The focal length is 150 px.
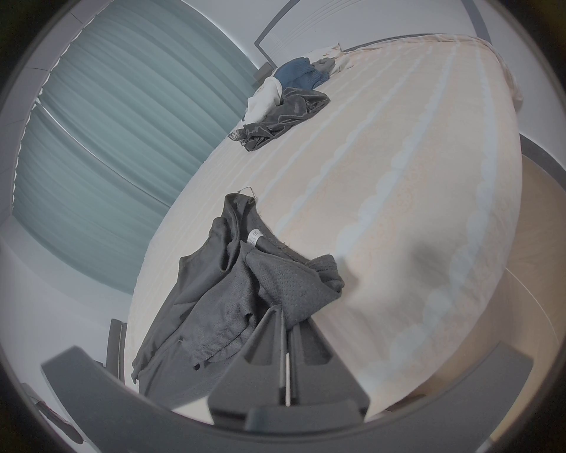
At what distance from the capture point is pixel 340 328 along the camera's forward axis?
84mm

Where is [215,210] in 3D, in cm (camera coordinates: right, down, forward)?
(-14.9, -3.6, 32.2)

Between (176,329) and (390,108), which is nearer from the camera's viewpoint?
(390,108)

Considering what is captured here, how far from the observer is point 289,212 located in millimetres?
171

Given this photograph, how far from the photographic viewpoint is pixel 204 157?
4.470ft

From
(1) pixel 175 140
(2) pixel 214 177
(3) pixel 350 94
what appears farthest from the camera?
(1) pixel 175 140

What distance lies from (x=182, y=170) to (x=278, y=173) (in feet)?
5.072

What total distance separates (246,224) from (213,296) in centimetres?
9.8

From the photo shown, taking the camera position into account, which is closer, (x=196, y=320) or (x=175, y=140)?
(x=196, y=320)

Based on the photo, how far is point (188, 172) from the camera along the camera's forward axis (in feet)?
4.427

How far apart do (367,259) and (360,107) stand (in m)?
0.243

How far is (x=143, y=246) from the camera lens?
1.426m

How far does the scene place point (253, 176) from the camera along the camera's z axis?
283 mm

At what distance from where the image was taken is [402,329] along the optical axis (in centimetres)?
6.2

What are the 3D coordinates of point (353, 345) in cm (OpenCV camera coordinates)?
(4.3, 7.2, 7.4)

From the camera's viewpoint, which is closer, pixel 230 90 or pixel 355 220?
pixel 355 220

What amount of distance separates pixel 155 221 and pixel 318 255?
75.17 inches

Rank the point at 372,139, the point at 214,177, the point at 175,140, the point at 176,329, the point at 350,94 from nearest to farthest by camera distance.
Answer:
the point at 372,139 → the point at 176,329 → the point at 350,94 → the point at 214,177 → the point at 175,140

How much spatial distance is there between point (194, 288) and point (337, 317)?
0.189 metres

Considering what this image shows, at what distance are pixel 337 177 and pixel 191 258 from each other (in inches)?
9.79

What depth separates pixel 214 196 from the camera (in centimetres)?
37.7

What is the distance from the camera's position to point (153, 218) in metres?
1.361

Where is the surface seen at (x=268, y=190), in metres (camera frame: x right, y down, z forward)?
(-0.021, -0.054, 0.223)
